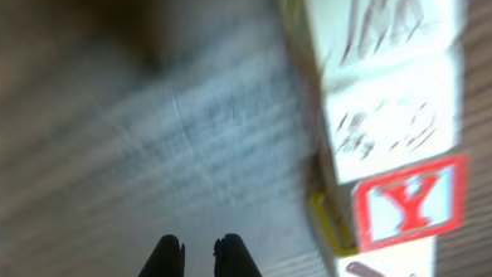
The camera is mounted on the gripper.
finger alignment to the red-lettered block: 5.9 cm to the right, then 0.2 cm up
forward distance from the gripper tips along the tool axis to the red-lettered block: 1.8 cm
